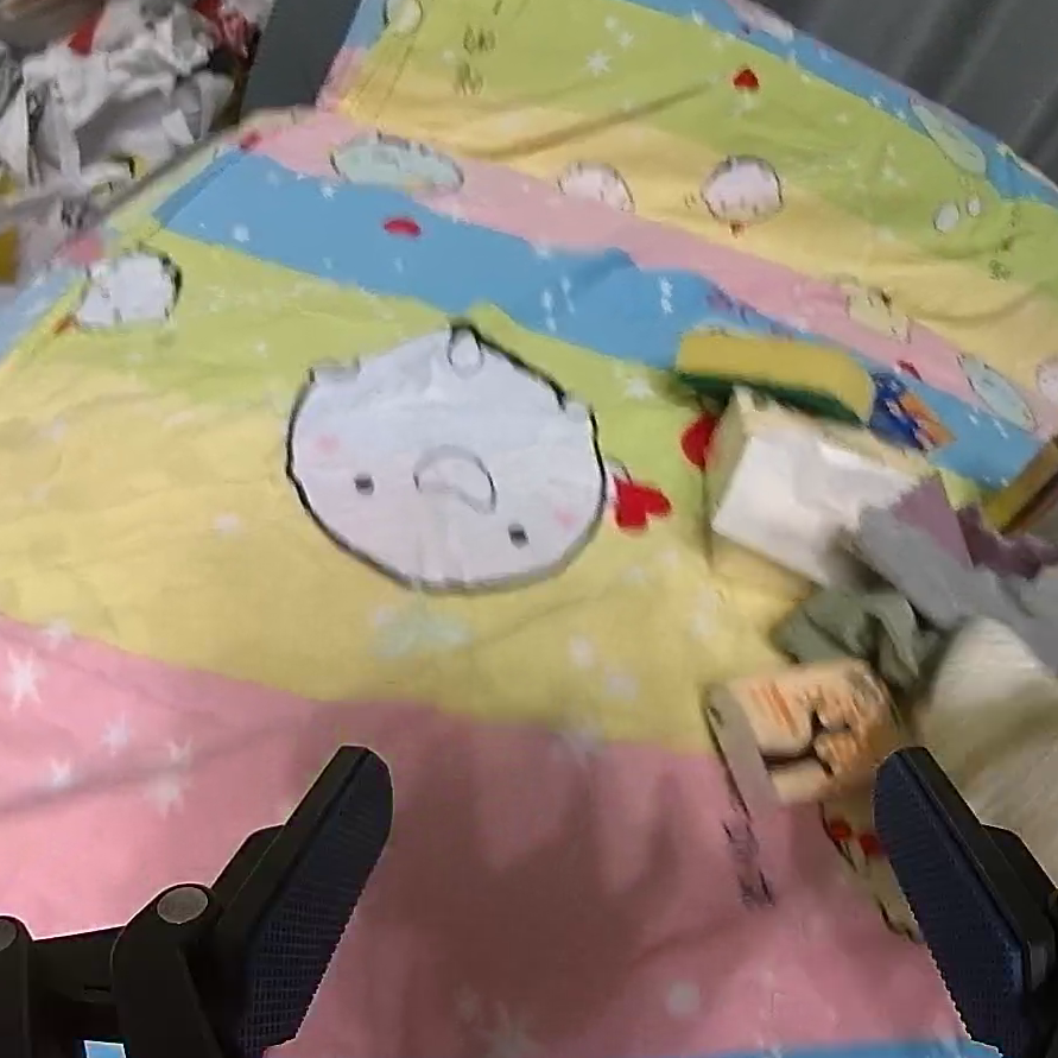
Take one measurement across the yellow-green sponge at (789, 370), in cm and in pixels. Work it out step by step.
True size ≈ 10.0 cm
Endpoints: (680, 340), (871, 393)
Apparent size = sqrt((871 - 680)^2 + (393 - 340)^2) = 198 px
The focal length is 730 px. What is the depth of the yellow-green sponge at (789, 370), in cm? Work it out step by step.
Depth = focal length * true size / apparent size = 730 * 10.0 / 198 = 36.9 cm
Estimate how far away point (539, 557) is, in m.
0.293
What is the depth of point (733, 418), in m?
0.337
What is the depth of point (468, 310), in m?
0.365
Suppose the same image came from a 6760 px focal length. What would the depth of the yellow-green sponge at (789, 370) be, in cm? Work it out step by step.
Depth = focal length * true size / apparent size = 6760 * 10.0 / 198 = 341.4 cm
